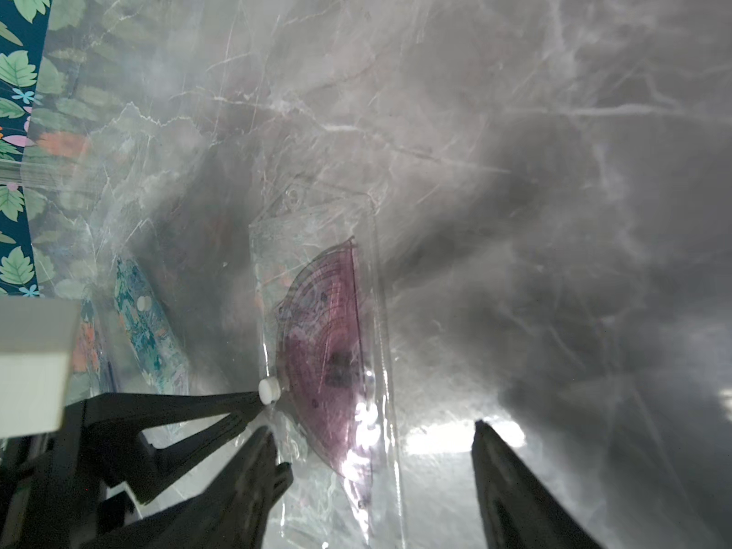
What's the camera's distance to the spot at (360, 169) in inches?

5.4 inches

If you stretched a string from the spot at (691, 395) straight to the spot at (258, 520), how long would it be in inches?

4.8 inches

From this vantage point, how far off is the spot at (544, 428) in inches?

4.0 inches

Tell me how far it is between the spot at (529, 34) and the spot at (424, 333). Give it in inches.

4.0 inches

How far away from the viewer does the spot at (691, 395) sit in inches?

3.2 inches

